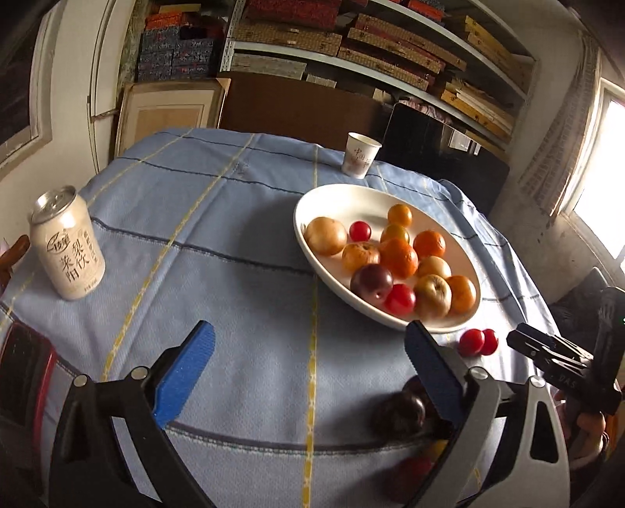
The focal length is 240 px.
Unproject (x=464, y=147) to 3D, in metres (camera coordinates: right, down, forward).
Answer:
(0.915, -0.647, 1.087)

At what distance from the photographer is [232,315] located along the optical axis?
0.188 meters

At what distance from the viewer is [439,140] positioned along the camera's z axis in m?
1.075

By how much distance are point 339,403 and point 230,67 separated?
4.650 feet

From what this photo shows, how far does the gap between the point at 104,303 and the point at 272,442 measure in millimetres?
179

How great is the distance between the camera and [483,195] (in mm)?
1256

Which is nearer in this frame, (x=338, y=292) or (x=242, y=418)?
(x=242, y=418)

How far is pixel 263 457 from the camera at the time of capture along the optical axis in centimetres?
11.3

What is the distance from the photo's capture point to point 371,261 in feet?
0.747

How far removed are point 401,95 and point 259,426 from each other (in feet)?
5.041

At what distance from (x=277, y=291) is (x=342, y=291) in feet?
0.206

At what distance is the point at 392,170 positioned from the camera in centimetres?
56.1

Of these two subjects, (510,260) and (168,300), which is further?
(510,260)

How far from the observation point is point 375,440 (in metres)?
0.136

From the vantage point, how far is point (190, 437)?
0.109 metres

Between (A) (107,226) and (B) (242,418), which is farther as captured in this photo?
(A) (107,226)

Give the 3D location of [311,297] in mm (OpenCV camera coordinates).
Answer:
(2, 37, 223)
